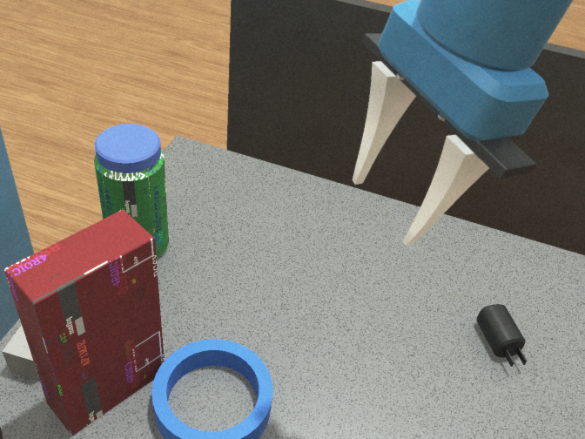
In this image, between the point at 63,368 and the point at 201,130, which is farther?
the point at 201,130

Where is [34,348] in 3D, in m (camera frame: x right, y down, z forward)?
(-0.187, 0.093, 0.457)

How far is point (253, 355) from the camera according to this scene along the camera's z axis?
0.551 m

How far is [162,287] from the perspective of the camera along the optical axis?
0.627m

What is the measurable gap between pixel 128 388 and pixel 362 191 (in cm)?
36.5

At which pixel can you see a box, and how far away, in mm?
(91, 317), 441 mm

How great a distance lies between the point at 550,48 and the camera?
0.782 m

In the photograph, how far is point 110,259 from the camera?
42.5cm

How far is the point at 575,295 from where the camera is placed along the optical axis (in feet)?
2.202

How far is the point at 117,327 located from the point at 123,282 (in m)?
0.044

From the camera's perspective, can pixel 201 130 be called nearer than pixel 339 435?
No

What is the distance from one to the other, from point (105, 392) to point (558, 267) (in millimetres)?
485

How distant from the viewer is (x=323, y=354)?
58.8cm

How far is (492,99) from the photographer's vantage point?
27.7 centimetres

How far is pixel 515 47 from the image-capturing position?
10.80 inches

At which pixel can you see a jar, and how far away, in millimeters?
(133, 178), 565 millimeters

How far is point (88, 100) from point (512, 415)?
168.6cm

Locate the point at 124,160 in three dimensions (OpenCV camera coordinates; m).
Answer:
(-0.146, -0.051, 0.553)

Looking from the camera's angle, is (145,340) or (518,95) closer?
(518,95)
